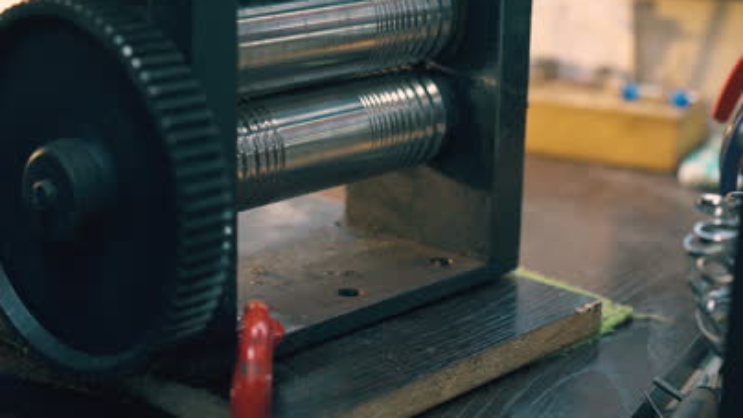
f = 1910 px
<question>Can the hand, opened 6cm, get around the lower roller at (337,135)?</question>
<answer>Yes.</answer>
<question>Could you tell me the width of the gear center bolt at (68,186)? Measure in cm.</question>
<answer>3.6cm.</answer>
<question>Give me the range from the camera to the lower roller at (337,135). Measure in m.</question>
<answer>0.832m.</answer>
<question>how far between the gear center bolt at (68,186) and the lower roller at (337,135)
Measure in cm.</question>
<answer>15.4cm.</answer>
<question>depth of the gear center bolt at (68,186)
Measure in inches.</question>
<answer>28.3in.</answer>
